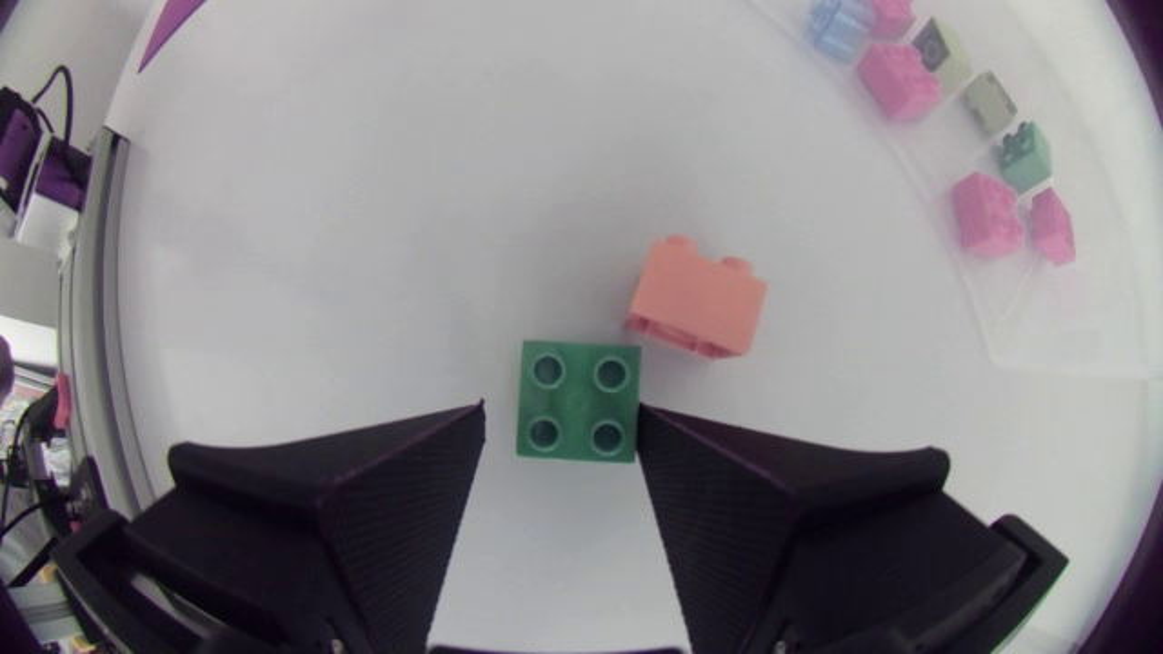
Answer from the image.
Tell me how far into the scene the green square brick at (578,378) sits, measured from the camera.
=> ~10.4cm.
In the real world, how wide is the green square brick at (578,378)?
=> ~3.0cm.
